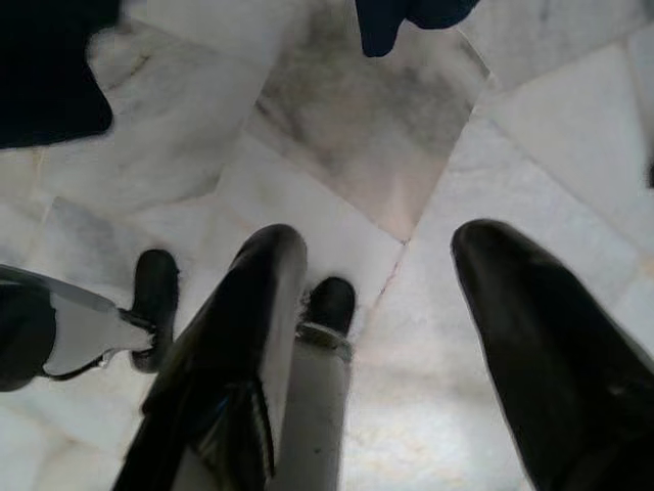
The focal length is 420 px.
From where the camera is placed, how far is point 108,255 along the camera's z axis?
64.4 cm

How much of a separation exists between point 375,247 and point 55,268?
1.671ft

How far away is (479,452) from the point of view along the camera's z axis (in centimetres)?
62.9

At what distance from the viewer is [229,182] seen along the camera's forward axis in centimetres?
62.3

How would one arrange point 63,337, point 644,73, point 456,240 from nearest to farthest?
point 456,240
point 63,337
point 644,73

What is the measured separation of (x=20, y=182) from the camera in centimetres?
64.3

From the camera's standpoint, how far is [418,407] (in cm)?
63.0

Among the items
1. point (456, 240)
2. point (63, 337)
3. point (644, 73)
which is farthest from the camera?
point (644, 73)

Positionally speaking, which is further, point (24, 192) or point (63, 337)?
point (24, 192)

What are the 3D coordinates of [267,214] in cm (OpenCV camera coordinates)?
(-9.1, -4.3, 62.4)

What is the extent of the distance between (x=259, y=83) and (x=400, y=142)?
0.23 meters

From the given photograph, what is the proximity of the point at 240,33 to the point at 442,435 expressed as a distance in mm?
683

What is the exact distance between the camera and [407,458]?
638mm

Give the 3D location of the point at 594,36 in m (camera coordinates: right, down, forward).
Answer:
(0.383, -0.296, 0.582)

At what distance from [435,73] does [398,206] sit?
20.2 centimetres

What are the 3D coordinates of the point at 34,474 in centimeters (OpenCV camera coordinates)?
(-48.4, 38.1, 67.6)

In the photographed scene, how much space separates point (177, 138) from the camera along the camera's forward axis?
2.040ft

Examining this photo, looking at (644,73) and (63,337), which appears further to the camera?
(644,73)

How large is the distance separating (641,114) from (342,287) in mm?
499

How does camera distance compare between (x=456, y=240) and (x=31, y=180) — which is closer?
(x=456, y=240)

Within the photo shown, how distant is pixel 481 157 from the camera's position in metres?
0.60

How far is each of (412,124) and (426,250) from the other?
18.8 cm

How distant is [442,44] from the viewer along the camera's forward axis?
595 millimetres
